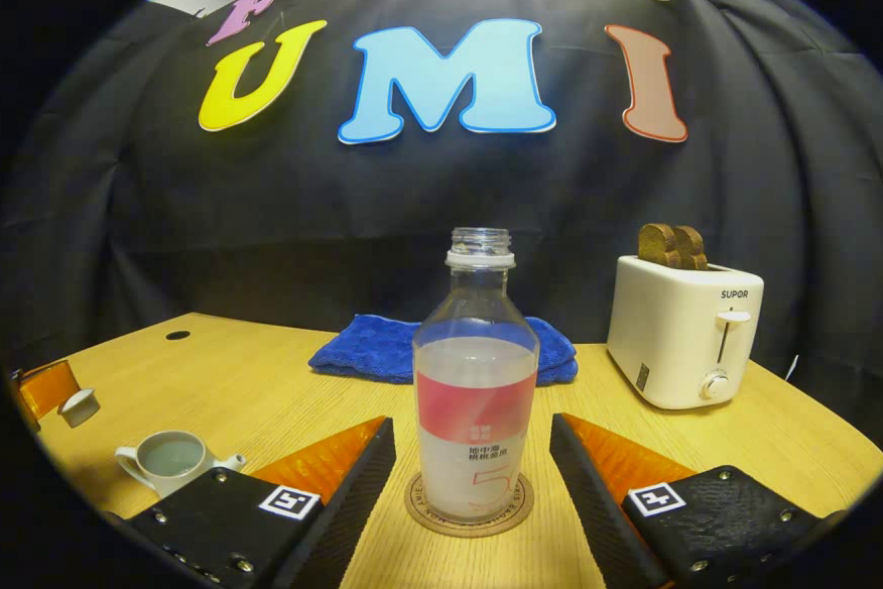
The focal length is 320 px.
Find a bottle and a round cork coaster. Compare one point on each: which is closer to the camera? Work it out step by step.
Bottle: pixel (475, 345), depth: about 12.8 cm
Round cork coaster: pixel (493, 526), depth: about 15.1 cm
Compare the depths: 12.8 < 15.1
Closer: bottle
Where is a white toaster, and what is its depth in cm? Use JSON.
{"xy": [685, 313], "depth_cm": 25.4}
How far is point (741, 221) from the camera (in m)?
0.444
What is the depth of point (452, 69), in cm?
44.1
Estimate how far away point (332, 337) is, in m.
0.545
